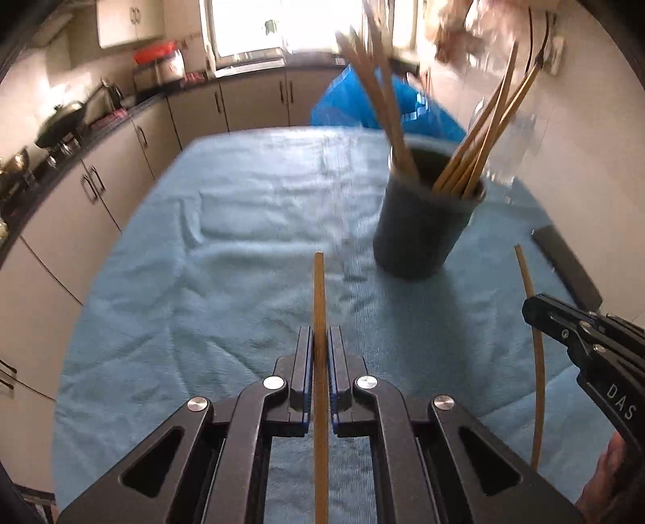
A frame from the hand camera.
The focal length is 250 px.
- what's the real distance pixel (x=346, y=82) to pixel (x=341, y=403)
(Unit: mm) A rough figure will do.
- 737 mm
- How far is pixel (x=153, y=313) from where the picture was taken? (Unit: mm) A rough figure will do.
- 196 mm
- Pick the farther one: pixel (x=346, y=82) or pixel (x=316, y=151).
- pixel (x=346, y=82)
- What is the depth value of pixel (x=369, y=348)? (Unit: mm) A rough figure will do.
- 184 mm
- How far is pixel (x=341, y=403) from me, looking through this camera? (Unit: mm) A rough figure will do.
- 70 mm
